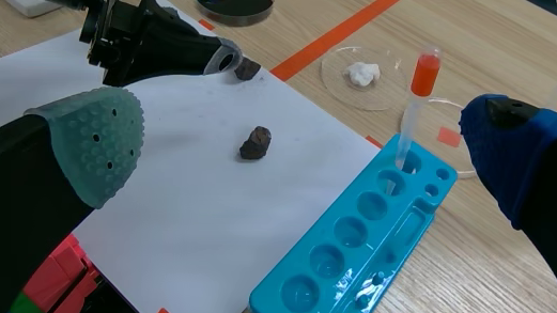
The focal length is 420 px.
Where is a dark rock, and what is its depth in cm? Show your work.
Pixel: (256, 145)
Edge pixels: (246, 159), (268, 130)
Apparent size = sqrt((268 - 246)**2 + (159 - 130)**2) = 36 px
Physical size ~ 2.8 cm
Depth = focal length * physical size / apparent size = 420 * 2.8 / 36 = 32.7 cm
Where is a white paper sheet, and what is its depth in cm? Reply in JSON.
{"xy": [201, 222], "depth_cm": 29.3}
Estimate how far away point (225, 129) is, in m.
0.35
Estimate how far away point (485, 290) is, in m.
0.30
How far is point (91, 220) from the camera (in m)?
0.28
